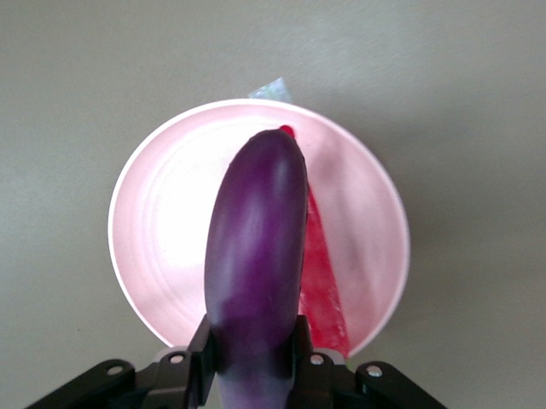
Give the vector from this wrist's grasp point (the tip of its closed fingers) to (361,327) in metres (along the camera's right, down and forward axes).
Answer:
(0.069, 0.019, 0.061)

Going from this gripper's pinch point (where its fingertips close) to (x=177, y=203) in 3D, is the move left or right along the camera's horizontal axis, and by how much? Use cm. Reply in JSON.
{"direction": "left", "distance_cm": 6.0}

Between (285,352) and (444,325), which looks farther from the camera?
(444,325)

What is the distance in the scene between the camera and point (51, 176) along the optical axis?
0.246 m

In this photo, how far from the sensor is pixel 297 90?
0.209 meters

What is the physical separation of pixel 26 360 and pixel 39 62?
26.2 cm

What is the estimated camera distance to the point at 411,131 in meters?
0.208

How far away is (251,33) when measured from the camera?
0.202m

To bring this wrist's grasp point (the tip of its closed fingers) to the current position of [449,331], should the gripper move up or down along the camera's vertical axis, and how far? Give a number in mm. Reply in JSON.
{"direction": "down", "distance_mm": 29}

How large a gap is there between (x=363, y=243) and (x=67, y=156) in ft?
0.725

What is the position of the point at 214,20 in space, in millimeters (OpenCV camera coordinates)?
(-38, -116, 202)

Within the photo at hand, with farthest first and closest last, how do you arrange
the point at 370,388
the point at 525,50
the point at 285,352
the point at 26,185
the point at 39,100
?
the point at 26,185 > the point at 39,100 > the point at 525,50 > the point at 285,352 > the point at 370,388

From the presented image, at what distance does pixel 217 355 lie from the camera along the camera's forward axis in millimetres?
134

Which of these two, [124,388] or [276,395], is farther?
[276,395]

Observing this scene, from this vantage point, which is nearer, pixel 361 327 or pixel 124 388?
pixel 124 388

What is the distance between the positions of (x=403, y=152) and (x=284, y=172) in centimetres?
12.4

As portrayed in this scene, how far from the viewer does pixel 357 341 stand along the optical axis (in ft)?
0.734

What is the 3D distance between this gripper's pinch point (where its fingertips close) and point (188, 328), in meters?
0.107

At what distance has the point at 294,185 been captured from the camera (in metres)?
0.121

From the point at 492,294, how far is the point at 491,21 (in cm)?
17.5

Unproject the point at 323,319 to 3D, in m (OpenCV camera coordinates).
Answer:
(0.032, 0.074, 0.218)

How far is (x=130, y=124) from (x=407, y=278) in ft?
0.730

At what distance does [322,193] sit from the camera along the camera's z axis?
0.219 m

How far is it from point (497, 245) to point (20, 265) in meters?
0.367

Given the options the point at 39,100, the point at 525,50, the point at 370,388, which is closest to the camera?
the point at 370,388

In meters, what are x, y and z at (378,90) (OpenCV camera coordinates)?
(0.063, -0.073, 0.203)

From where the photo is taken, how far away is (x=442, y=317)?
0.241 m
